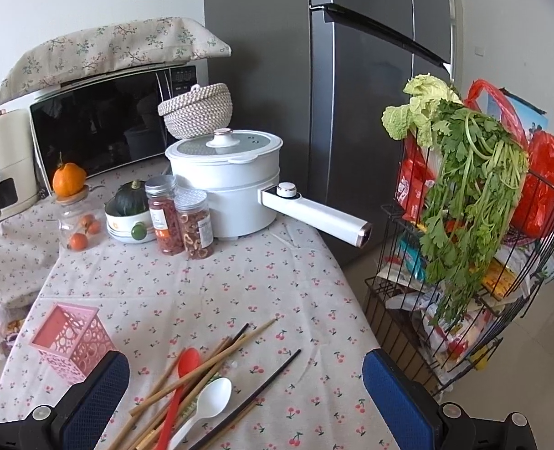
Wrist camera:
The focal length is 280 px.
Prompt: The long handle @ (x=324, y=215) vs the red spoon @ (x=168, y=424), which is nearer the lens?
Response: red spoon

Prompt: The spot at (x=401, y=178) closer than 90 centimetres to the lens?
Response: yes

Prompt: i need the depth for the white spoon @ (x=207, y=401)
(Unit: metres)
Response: 0.26

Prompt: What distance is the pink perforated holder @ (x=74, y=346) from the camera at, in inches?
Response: 8

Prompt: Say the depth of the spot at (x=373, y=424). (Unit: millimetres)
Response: 242

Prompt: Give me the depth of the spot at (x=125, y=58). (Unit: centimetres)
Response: 52

